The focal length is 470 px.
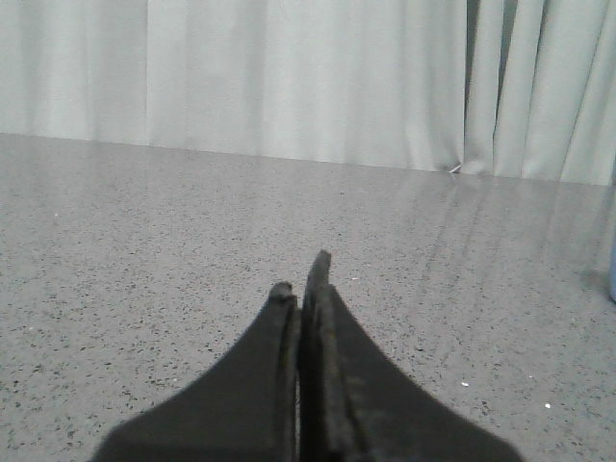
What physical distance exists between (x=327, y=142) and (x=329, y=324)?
0.705 meters

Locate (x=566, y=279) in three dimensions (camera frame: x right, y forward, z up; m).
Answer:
(0.230, 0.424, -0.062)

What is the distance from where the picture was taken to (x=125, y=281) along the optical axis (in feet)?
1.132

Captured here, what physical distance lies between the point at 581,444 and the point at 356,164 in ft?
1.963

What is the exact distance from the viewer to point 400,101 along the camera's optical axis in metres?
0.764

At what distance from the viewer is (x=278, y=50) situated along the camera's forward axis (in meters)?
0.737

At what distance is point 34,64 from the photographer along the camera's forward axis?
0.719m

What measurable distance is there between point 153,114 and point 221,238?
0.397 m

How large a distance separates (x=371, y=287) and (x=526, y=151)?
0.567m

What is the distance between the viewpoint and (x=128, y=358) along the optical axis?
26.4 centimetres

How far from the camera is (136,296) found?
1.070 ft

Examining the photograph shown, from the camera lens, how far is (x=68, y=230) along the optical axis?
0.424 meters

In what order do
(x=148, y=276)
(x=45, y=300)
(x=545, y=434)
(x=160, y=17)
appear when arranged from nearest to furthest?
(x=545, y=434)
(x=45, y=300)
(x=148, y=276)
(x=160, y=17)

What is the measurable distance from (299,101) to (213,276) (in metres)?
0.462

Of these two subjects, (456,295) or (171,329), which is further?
(456,295)

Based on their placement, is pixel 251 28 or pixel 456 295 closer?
pixel 456 295

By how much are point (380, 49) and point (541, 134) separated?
31.0 cm

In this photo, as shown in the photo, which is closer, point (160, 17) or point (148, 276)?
point (148, 276)

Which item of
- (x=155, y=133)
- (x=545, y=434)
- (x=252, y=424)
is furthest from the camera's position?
(x=155, y=133)

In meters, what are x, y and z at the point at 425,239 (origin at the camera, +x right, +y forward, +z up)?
(0.121, 0.487, -0.030)

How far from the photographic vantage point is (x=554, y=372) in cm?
28.8

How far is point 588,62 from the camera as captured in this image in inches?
29.86

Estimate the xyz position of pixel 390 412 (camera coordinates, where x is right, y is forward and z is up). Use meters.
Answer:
(0.011, 0.065, -0.028)
